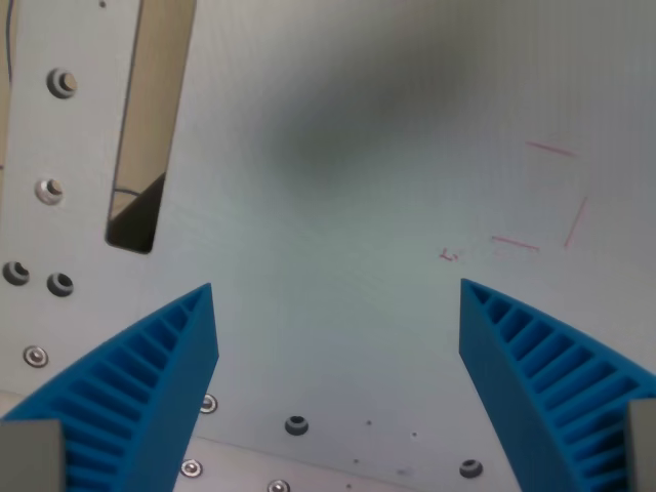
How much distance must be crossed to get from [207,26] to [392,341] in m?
0.24

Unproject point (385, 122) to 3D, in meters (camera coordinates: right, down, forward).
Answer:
(0.036, -0.087, 0.394)

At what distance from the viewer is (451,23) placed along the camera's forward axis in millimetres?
373

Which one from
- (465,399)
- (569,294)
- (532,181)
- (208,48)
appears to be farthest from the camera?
(465,399)

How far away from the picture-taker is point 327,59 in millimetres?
380

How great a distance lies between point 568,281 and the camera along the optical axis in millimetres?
433

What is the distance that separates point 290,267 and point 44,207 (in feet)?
0.55

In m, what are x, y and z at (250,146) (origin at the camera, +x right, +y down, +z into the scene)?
(-0.051, -0.073, 0.399)

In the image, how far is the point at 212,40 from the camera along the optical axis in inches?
14.81

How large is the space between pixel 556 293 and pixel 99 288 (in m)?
0.32

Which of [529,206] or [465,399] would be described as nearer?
[529,206]

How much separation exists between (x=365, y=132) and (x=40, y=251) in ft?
0.77

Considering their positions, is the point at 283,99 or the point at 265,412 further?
the point at 265,412

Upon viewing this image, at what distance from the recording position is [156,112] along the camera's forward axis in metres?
0.39

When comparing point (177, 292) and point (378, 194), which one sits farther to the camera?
point (177, 292)

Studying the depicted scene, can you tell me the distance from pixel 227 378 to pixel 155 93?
0.679 feet

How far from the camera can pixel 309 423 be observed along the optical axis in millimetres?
475

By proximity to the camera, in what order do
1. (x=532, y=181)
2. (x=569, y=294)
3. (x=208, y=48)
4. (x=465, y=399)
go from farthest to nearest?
(x=465, y=399)
(x=569, y=294)
(x=532, y=181)
(x=208, y=48)

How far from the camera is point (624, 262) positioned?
42.8 centimetres

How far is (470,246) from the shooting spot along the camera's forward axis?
42.4 cm

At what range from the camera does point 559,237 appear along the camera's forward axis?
1.382 feet

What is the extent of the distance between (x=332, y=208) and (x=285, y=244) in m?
0.04

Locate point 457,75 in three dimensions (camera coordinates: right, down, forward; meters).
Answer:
(0.079, -0.113, 0.383)
